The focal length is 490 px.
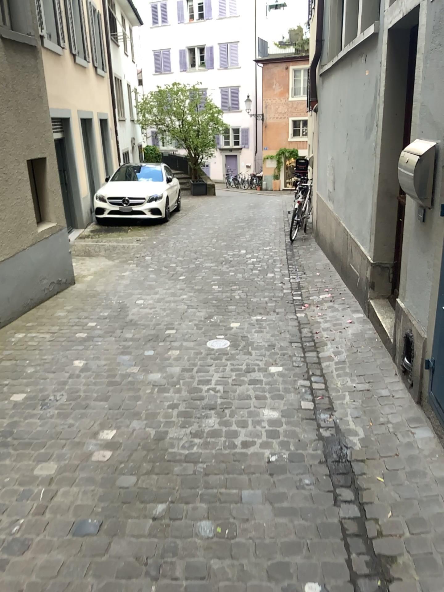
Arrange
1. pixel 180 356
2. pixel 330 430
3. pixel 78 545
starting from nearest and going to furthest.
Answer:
pixel 78 545
pixel 330 430
pixel 180 356

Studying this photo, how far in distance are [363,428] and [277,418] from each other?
49 cm

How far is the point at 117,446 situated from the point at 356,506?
126 centimetres

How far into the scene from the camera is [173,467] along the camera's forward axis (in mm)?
2480

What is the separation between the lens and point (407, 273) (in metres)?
3.13

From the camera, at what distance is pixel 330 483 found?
232 centimetres

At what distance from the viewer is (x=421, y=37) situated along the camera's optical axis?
2.68 metres

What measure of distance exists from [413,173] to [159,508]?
2.10m

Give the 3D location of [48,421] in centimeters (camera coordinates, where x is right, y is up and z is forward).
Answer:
(-102, -78, 292)

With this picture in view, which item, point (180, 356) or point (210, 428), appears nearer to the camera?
point (210, 428)

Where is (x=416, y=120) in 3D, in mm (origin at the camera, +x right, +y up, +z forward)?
(1098, 952, 2779)

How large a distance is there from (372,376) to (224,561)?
176cm

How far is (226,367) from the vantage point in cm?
358

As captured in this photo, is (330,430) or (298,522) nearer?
(298,522)

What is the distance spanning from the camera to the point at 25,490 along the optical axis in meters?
2.33

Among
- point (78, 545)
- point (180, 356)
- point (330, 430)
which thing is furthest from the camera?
point (180, 356)

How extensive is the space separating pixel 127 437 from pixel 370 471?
1.29 metres

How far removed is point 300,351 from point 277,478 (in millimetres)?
1559

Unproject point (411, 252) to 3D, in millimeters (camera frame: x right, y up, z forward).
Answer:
(1175, 231, 3047)

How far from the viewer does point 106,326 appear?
4.45 meters

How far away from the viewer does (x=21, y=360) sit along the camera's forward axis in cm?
375

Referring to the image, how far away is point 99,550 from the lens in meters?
1.97
